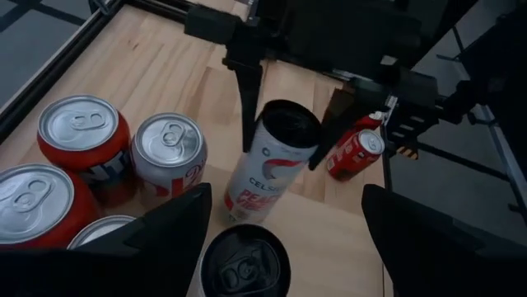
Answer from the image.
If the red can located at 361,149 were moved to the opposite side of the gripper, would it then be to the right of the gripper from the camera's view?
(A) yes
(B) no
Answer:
(B)
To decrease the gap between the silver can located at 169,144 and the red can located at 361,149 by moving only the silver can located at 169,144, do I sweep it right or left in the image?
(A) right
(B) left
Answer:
(A)
